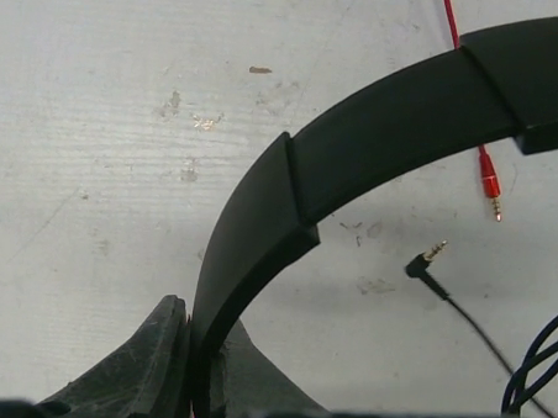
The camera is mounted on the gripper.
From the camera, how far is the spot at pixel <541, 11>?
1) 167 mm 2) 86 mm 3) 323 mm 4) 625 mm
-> 3)
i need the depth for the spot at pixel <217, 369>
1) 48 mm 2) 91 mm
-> 2)
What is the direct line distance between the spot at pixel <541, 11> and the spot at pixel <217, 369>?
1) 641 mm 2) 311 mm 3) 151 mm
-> 2)
